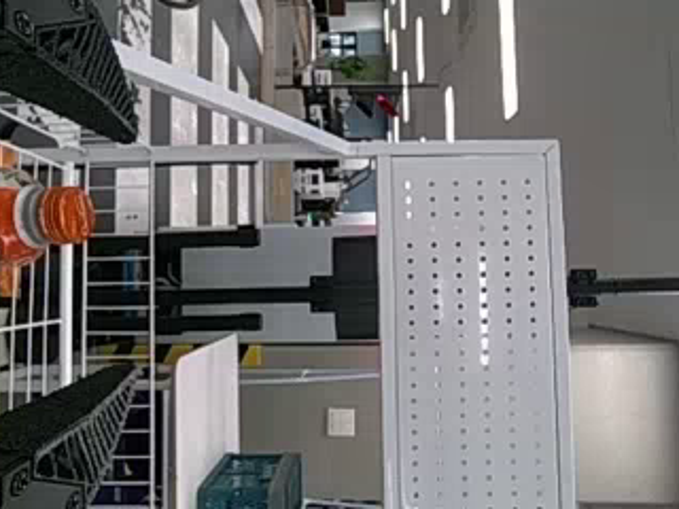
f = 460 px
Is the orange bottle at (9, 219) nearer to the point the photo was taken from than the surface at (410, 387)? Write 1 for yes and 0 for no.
1

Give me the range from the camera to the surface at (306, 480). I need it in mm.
2069 mm

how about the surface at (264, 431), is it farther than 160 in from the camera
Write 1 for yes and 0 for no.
0

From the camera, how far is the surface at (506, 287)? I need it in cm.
48.0 cm

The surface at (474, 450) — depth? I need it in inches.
18.6 in

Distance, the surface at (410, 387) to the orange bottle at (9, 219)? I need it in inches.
14.9 in

